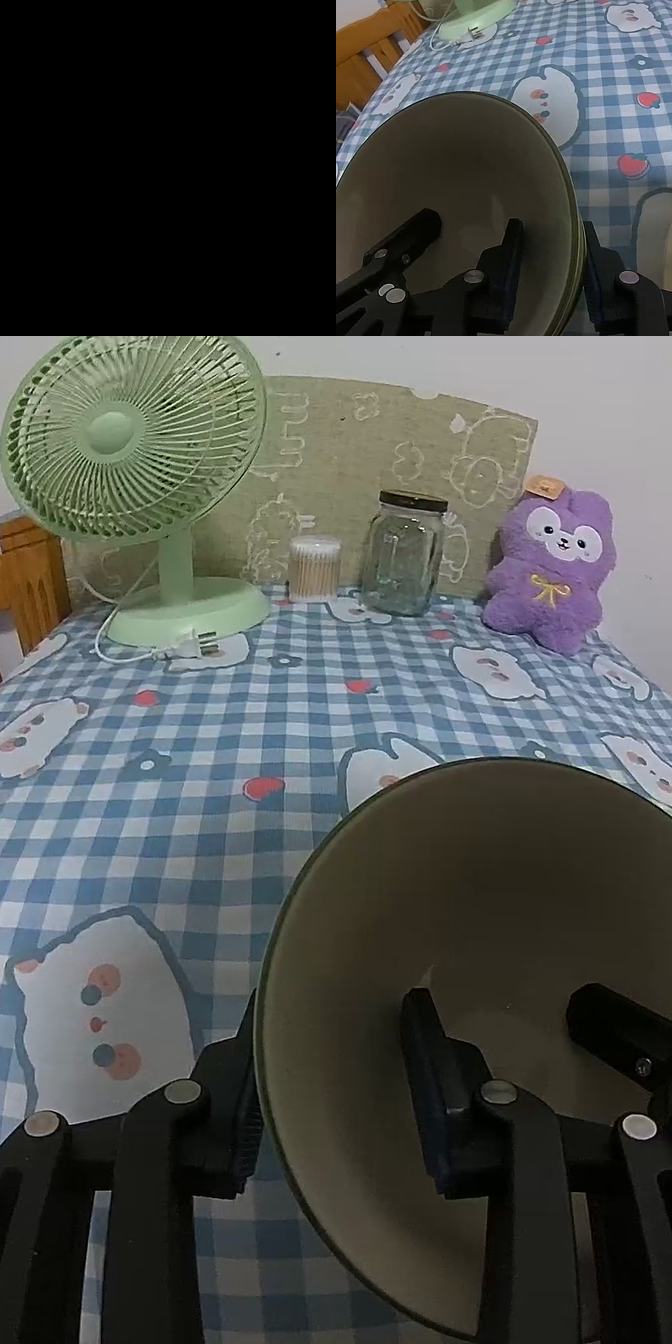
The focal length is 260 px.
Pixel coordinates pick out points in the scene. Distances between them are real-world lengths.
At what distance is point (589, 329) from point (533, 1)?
1.684ft

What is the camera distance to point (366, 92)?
0.853m

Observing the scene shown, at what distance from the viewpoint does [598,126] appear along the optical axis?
20.9 cm

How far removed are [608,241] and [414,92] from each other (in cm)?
33.9

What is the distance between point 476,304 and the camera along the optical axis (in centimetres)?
7.0

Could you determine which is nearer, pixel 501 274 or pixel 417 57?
pixel 501 274

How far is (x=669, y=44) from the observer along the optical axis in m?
0.235

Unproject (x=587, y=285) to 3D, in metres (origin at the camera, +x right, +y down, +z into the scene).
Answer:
(0.026, 0.039, 0.076)

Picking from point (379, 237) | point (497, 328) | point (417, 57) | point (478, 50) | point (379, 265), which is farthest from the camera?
point (417, 57)

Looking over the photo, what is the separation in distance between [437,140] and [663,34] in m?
0.307

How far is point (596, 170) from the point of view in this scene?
0.187m

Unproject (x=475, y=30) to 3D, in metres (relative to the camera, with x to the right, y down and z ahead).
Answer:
(-0.059, -0.248, 0.418)

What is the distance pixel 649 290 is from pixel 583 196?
12.1 cm

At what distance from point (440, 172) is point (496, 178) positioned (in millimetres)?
34

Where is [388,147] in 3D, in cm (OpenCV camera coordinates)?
(-6.2, -1.1, 12.8)

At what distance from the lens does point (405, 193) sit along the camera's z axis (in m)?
0.139

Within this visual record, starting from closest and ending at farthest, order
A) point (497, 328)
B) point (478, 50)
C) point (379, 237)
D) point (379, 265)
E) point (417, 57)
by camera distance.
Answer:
point (497, 328)
point (379, 265)
point (379, 237)
point (478, 50)
point (417, 57)

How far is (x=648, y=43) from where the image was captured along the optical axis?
0.249 m

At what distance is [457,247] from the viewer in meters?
0.144

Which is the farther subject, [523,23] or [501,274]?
[523,23]

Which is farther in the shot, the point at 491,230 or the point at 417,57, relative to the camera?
the point at 417,57

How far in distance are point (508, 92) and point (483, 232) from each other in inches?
7.24

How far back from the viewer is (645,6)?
299 mm
